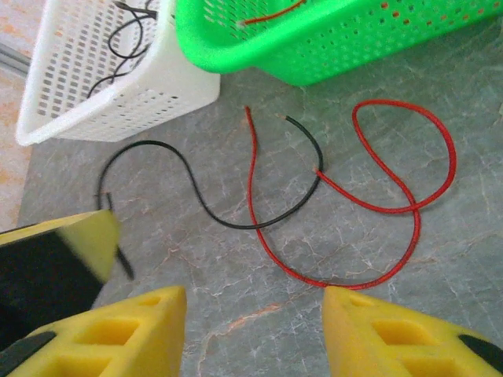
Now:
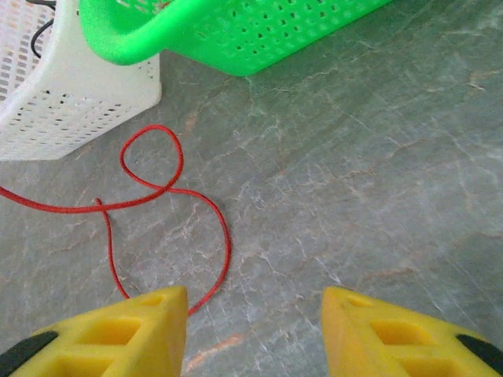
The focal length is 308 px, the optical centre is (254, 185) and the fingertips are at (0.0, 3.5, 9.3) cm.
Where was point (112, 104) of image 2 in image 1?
[178, 100]
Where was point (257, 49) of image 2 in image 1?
[318, 66]
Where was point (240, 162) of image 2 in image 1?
[290, 159]
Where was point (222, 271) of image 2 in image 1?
[267, 250]
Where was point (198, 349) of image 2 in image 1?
[240, 314]
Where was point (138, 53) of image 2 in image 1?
[230, 65]
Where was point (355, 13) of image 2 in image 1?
[405, 44]
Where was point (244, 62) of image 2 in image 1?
[305, 75]
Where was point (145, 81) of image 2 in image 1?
[209, 82]
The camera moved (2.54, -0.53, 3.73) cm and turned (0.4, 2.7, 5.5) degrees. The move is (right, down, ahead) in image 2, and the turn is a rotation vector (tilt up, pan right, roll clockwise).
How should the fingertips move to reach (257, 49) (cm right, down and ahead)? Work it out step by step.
Match in image 1: (318, 66)
Lens distortion: small
Corrected for the turn = (318, 66) rotated by (-0.4, -2.7, -5.5) degrees = (291, 65)
Parallax in x = 291 - 257 = 34 px
Pixels from centre = 291 - 254 = 37 px
Depth = (focal length * move right - pixels from centre * move ahead) / parallax = (308 * 2.54 - 37 * 3.73) / 34 = (782.32 - 138.01) / 34 = 644.31 / 34 = 19.0 cm
Right of the camera: about 0.2 cm
Down from the camera: about -8.5 cm
Offset = (right, down, depth) - fingertips = (0.2, -8.5, 19.0) - (0.0, 3.5, 9.3) = (0.2, -12.0, 9.7) cm
If I closed now, would that point be between the fingertips? no
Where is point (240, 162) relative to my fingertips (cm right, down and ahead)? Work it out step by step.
Match in image 1: (290, 159)
Lens distortion: small
Corrected for the turn = (290, 159) rotated by (-0.4, -2.7, -5.5) degrees = (273, 159)
Parallax in x = 273 - 240 = 33 px
Pixels from centre = 273 - 254 = 19 px
Depth = (focal length * move right - pixels from centre * move ahead) / parallax = (308 * 2.54 - 19 * 3.73) / 33 = (782.32 - 70.87) / 33 = 711.45 / 33 = 21.6 cm
Right of the camera = (x - centre x) * depth / focal length = (240 - 254) * 21.6 / 308 = -1.0 cm
Down from the camera = (y - centre y) * depth / focal length = (162 - 185) * 21.6 / 308 = -1.6 cm
Offset = (right, down, depth) - fingertips = (-1.0, -1.6, 21.6) - (0.0, 3.5, 9.3) = (-1.0, -5.1, 12.3) cm
If I closed now, would that point be between the fingertips? no
